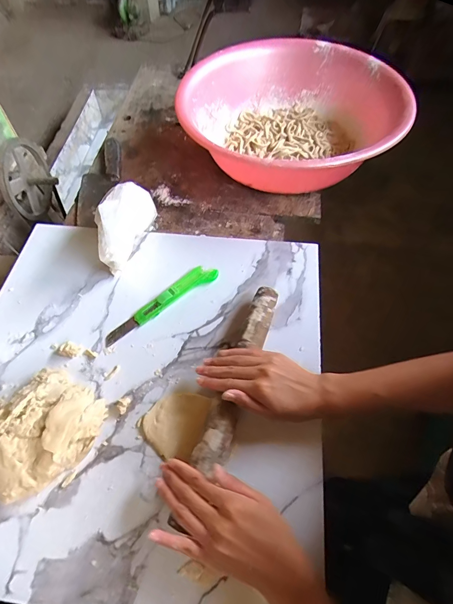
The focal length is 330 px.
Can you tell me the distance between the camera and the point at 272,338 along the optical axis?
1.554ft

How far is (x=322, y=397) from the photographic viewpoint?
0.376 meters

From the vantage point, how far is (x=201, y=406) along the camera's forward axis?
423 mm

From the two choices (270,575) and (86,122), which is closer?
(270,575)

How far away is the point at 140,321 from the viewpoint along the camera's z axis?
1.596 feet

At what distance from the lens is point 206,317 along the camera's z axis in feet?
1.613

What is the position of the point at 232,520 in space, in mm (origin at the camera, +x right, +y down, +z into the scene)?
(5, 203, 310)

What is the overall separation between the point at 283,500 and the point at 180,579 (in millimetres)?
131

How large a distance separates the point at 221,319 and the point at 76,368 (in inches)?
8.30

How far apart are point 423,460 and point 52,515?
1.712ft

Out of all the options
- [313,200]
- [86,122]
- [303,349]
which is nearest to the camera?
[303,349]

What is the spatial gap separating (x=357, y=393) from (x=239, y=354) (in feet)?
0.459

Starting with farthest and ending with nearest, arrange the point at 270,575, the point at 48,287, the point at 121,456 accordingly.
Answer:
the point at 48,287, the point at 121,456, the point at 270,575

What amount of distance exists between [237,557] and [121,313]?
0.338 metres

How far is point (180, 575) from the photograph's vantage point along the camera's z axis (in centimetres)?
34.2

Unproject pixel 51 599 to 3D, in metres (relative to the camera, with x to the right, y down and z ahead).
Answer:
(-0.176, 0.300, 0.338)

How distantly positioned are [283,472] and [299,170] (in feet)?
1.384

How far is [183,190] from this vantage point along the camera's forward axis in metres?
0.651

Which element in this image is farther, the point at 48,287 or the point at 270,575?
the point at 48,287

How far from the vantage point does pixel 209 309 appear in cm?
50.0

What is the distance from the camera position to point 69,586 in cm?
34.2

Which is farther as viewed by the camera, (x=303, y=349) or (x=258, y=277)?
(x=258, y=277)

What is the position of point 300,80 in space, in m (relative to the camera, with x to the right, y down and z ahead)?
(0.162, -0.486, 0.734)
